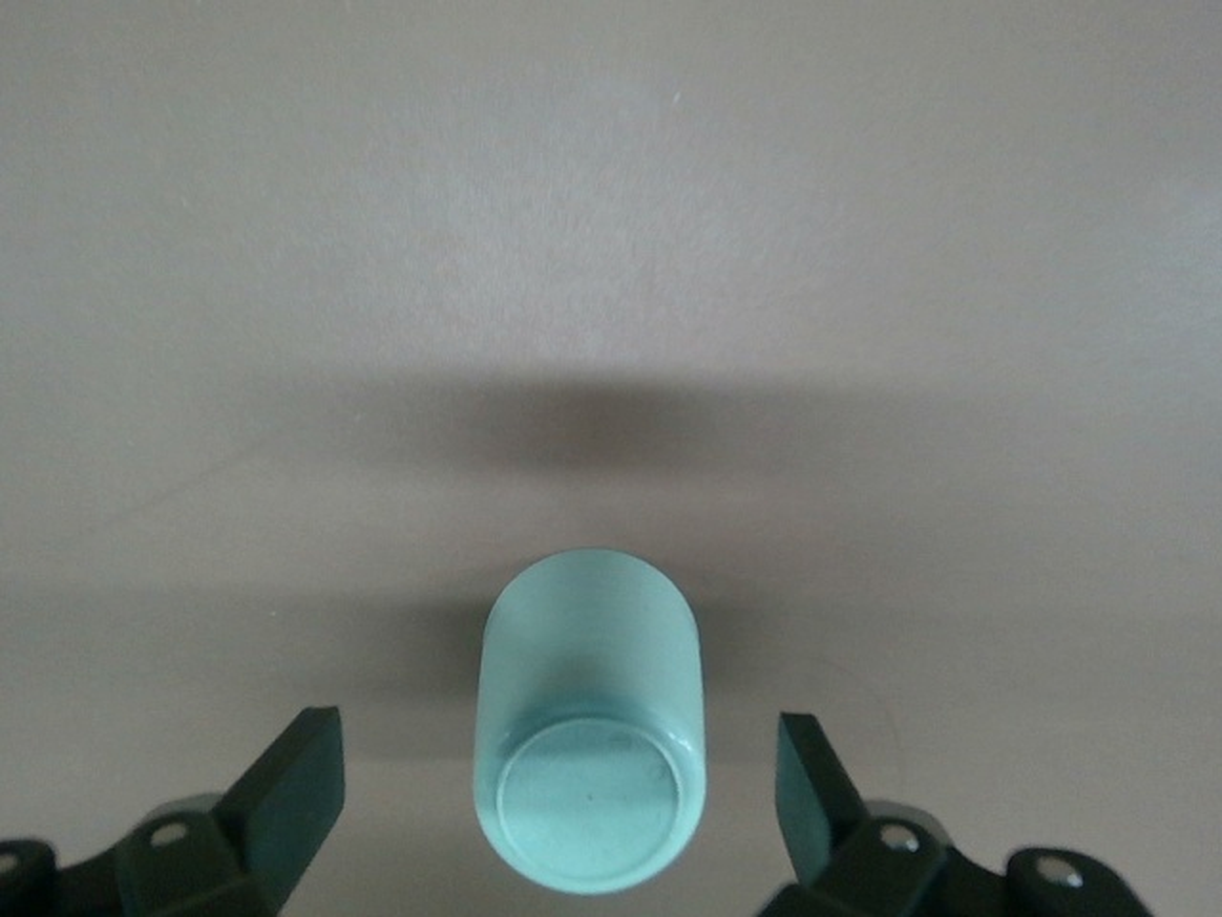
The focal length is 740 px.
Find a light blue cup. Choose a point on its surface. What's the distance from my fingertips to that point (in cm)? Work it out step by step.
Where the fingertips would meet: pixel (567, 730), depth ≈ 16.4 cm
Light blue cup: pixel (592, 692), depth ≈ 17.2 cm
Ahead = object depth − fingertip depth = 17.2 − 16.4 = 0.8 cm
Right of the fingertips ≈ 0.5 cm
Down from the fingertips ≈ -0.6 cm
Total distance = √(ahead² + right² + down²) = √(0.8² + 0.5² + (-0.6)²) = 1.1 cm
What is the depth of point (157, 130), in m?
0.223
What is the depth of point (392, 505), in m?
0.245
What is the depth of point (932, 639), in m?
0.260
